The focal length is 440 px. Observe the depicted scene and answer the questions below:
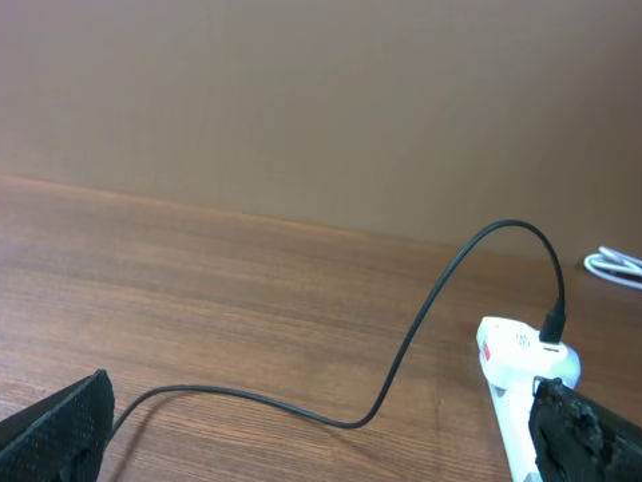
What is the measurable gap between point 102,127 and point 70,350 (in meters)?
0.38

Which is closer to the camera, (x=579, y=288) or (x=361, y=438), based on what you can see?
(x=361, y=438)

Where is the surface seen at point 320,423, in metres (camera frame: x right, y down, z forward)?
(0.000, 0.132, 0.314)

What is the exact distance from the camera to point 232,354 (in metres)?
0.37

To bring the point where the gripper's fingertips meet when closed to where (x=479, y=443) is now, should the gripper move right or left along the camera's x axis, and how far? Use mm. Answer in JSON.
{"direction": "right", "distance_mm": 115}

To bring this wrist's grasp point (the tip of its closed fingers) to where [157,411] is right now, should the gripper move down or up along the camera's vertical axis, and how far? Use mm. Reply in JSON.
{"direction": "down", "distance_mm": 86}

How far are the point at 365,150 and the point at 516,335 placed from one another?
0.32 meters

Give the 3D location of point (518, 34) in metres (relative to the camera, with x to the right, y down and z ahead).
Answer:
(0.228, -0.239, 0.496)

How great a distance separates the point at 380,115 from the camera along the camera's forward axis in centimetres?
55.7

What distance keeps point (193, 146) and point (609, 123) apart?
53.9 cm

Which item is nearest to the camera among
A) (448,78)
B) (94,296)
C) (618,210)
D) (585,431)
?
(585,431)

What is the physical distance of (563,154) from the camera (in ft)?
1.80

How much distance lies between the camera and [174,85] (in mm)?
574

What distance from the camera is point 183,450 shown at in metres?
0.28

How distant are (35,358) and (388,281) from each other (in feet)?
1.15

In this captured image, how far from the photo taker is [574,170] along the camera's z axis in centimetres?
55.5

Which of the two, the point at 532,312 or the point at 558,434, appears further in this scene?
the point at 532,312

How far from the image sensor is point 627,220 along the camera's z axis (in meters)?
0.57

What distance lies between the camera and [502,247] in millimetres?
614

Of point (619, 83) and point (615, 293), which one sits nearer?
point (619, 83)

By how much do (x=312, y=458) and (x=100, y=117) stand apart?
54.2 cm

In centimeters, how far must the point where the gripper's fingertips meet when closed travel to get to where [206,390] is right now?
26.2

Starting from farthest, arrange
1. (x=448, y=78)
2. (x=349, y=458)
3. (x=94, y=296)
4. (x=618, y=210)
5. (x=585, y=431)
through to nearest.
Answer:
1. (x=618, y=210)
2. (x=448, y=78)
3. (x=94, y=296)
4. (x=349, y=458)
5. (x=585, y=431)

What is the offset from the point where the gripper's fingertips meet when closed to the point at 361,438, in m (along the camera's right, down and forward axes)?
(0.029, 0.105, 0.211)

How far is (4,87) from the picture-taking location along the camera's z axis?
1.987 feet

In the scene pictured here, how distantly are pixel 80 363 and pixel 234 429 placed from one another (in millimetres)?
138

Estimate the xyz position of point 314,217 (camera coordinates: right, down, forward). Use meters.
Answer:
(-0.009, -0.034, 0.632)
